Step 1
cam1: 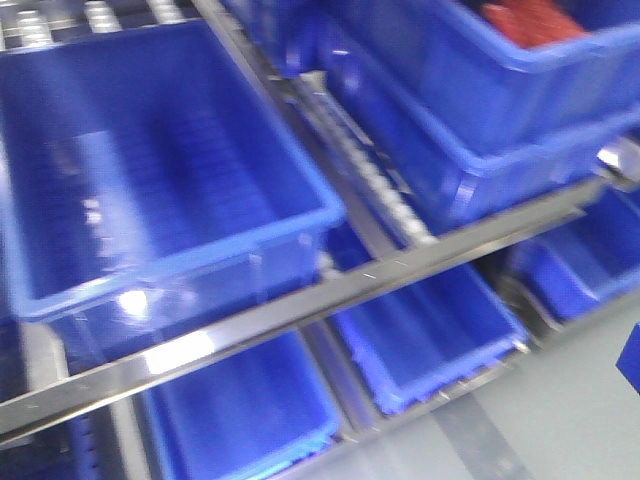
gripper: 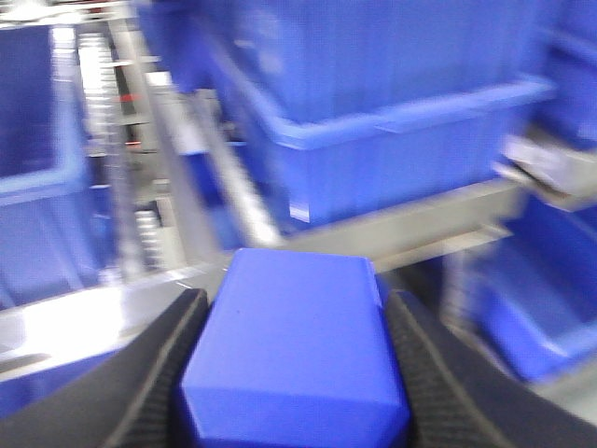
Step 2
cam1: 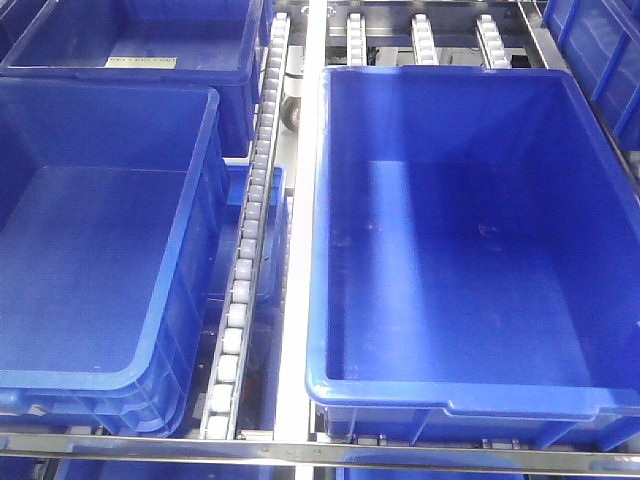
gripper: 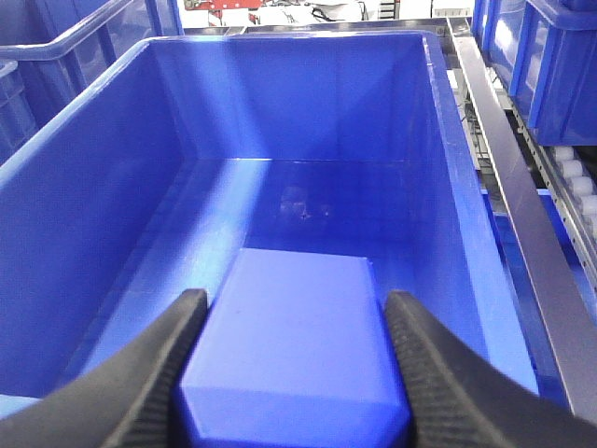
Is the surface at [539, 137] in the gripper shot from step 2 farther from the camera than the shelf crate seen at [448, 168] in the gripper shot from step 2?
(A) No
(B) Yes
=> (B) Yes
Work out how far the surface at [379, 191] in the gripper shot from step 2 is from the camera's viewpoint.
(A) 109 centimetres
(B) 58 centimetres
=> (B) 58 centimetres
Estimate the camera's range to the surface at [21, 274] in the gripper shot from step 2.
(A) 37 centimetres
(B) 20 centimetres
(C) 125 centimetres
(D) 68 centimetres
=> (A) 37 centimetres
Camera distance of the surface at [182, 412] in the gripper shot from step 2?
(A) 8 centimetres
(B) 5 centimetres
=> (A) 8 centimetres
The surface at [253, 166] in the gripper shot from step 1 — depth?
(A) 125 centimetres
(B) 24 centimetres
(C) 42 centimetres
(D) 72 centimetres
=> (D) 72 centimetres
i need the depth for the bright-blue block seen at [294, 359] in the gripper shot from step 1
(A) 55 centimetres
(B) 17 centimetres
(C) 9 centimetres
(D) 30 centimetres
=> (C) 9 centimetres
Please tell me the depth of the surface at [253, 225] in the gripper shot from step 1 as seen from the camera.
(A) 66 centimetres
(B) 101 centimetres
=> (A) 66 centimetres
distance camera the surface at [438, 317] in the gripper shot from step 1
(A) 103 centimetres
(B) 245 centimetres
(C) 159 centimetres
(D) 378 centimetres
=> (A) 103 centimetres
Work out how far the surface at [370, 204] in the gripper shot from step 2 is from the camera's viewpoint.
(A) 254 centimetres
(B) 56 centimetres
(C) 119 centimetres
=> (B) 56 centimetres
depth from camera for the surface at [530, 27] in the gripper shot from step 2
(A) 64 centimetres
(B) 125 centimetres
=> (A) 64 centimetres
